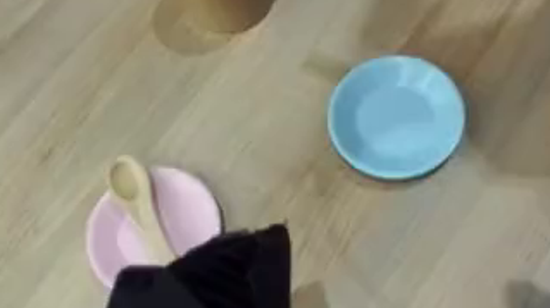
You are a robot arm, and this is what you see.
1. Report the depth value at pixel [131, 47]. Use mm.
The camera sees pixel [131, 47] at a depth of 426 millimeters.
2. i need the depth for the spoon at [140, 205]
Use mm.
The camera sees the spoon at [140, 205] at a depth of 363 millimeters.
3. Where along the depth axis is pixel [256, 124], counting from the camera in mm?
The distance from the camera to pixel [256, 124] comes out to 391 millimeters.
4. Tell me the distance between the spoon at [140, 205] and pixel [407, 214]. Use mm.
A straight line from the spoon at [140, 205] to pixel [407, 214] would be 154 millimeters long.
